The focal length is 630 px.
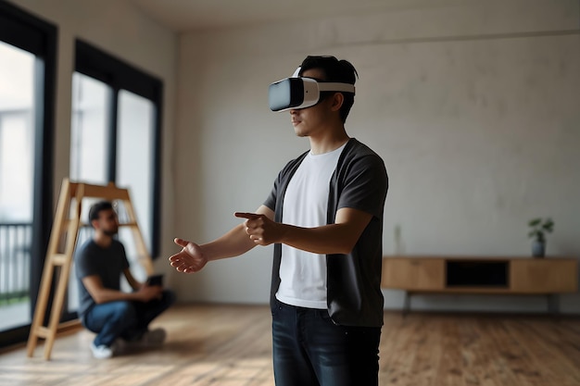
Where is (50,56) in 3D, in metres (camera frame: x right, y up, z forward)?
(-1.72, 0.99, 4.52)

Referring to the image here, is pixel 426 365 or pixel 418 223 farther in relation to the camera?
pixel 418 223

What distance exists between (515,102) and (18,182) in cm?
477

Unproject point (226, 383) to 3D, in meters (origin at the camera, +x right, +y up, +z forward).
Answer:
(-0.32, -0.97, 3.20)

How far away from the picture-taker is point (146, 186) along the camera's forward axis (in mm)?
6320

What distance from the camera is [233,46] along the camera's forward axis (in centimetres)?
642

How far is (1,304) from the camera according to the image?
229 inches

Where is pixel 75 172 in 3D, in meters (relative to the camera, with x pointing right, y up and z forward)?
(-1.81, 0.17, 5.29)

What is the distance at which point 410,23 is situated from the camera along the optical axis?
596 cm

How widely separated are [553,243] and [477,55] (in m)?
1.87

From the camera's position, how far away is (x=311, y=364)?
4.59ft

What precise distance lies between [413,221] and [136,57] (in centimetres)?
300

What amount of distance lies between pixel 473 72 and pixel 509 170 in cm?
97

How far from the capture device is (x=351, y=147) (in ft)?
4.66

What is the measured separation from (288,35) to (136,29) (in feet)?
4.84

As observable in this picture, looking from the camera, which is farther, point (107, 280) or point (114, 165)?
point (114, 165)

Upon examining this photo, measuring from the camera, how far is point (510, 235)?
5.75 metres

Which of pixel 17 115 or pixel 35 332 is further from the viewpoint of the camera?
pixel 17 115

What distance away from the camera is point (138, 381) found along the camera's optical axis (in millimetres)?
3221

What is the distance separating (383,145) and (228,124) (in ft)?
5.23

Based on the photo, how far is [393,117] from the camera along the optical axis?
236 inches
